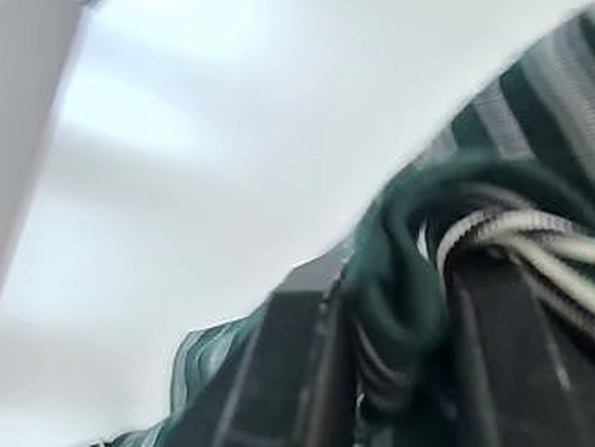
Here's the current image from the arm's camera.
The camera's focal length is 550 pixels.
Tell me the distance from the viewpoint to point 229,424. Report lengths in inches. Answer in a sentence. Relative to the camera, point 229,424 sits at a depth of 2.4 inches.
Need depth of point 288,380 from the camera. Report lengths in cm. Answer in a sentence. Along the camera's viewing axis, point 288,380 is 6.4 centimeters out.
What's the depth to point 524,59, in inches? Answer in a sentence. Relative to the camera, point 524,59 sits at a depth of 6.2 inches.
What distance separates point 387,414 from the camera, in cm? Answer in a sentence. Point 387,414 is at a depth of 8.1 centimeters.
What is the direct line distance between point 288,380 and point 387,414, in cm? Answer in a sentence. The estimated distance from point 387,414 to point 288,380 is 2.4 centimeters.
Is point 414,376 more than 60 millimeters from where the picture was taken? Yep
